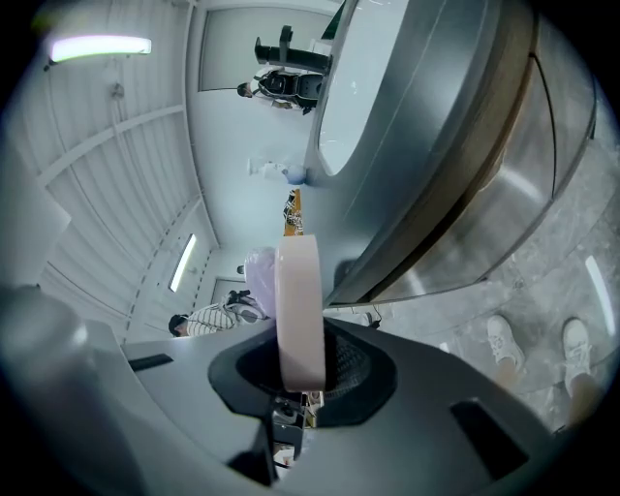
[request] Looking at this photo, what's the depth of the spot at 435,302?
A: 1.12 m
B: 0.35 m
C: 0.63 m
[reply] C: 0.63 m
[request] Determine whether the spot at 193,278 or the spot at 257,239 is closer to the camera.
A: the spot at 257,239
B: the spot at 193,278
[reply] B: the spot at 193,278
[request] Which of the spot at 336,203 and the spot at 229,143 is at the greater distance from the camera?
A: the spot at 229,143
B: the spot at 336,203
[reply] A: the spot at 229,143
